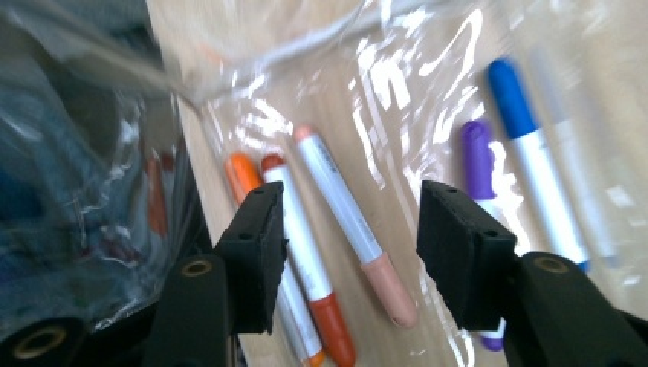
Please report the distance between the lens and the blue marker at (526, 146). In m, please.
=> The blue marker at (526, 146) lies at roughly 0.191 meters from the camera.
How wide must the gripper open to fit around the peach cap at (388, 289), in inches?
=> Edge to edge, the peach cap at (388, 289) spans 0.6 inches.
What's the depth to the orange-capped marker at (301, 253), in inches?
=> The estimated depth of the orange-capped marker at (301, 253) from the camera is 7.6 inches.
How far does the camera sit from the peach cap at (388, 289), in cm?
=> The depth of the peach cap at (388, 289) is 19.7 centimeters.
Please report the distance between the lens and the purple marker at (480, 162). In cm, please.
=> The purple marker at (480, 162) sits 19.2 centimeters from the camera.
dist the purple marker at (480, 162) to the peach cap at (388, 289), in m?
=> A string stretched from the purple marker at (480, 162) to the peach cap at (388, 289) would measure 0.092 meters.
